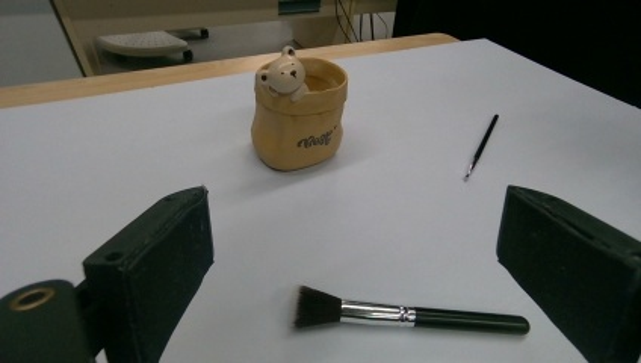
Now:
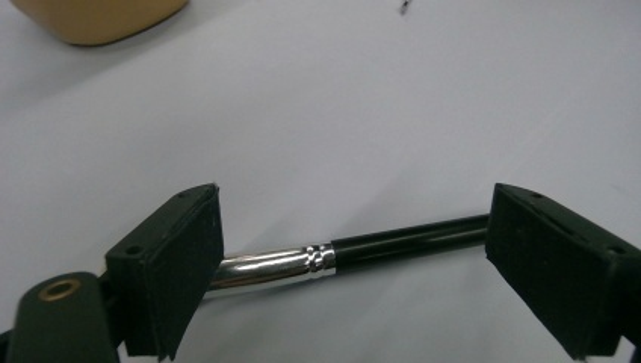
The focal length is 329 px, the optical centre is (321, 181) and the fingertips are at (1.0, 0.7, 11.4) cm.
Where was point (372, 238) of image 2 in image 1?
[437, 311]
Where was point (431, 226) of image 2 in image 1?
[474, 313]
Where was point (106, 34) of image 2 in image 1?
[290, 165]
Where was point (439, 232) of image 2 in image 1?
[479, 317]
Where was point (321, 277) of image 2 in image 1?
[404, 327]
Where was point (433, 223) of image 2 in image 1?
[474, 311]
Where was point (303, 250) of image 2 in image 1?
[397, 307]
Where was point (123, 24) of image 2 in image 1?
[302, 163]
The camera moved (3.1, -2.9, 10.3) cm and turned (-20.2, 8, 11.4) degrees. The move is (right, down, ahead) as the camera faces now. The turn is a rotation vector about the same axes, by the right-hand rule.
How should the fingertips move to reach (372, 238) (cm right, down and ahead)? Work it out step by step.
Same point in image 1: (437, 311)
Lens distortion: small
With the camera's turn undone = (437, 311) rotated by (20.2, -8, -11.4) degrees = (392, 169)
Parallax in y = 169 - 238 = -69 px
Pixels from centre = 169 - 181 = -12 px
Depth = (focal length * move down - pixels from centre * move ahead) / parallax = (329 * (-2.9) - (-12) * 10.3) / (-69) = (-954.1 - (-123.6)) / (-69) = -830.5 / (-69) = 12.0 cm
Right of the camera = (x - centre x) * depth / focal length = (372 - 321) * 12.0 / 329 = 1.9 cm
Down from the camera = (y - centre y) * depth / focal length = (238 - 181) * 12.0 / 329 = 2.1 cm
From the fingertips = (right, down, depth) - fingertips = (1.9, 2.1, 12.0) - (1.0, 0.7, 11.4) = (0.9, 1.4, 0.6) cm
Between the fingers? maybe
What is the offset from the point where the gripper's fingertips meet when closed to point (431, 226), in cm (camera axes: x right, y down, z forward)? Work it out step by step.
Same point in image 1: (474, 313)
Lens distortion: small
With the camera's turn undone = (474, 313) rotated by (20.2, -8, -11.4) degrees = (424, 163)
Parallax in y = 163 - 226 = -63 px
Pixels from centre = 163 - 181 = -18 px
Depth = (focal length * move down - pixels from centre * move ahead) / parallax = (329 * (-2.9) - (-18) * 10.3) / (-63) = (-954.1 - (-185.4)) / (-63) = -768.7 / (-63) = 12.2 cm
Right of the camera = (x - centre x) * depth / focal length = (431 - 321) * 12.2 / 329 = 4.1 cm
Down from the camera = (y - centre y) * depth / focal length = (226 - 181) * 12.2 / 329 = 1.7 cm
From the fingertips = (right, down, depth) - fingertips = (4.1, 1.7, 12.2) - (1.0, 0.7, 11.4) = (3.1, 1.0, 0.8) cm
Between the fingers? maybe
